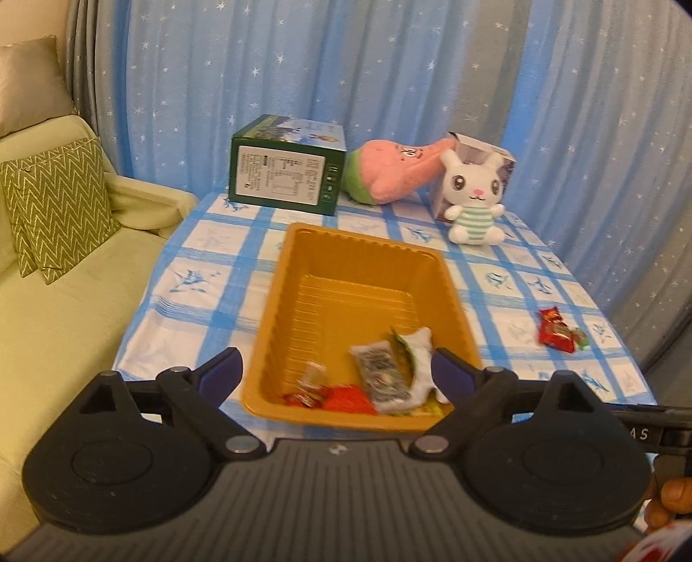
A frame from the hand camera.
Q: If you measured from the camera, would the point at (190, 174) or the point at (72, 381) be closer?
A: point at (72, 381)
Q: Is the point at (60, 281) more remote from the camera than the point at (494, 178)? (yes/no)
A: Yes
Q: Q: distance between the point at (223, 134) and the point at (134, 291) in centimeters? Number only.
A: 56.3
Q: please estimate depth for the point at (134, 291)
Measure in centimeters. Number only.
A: 78.5
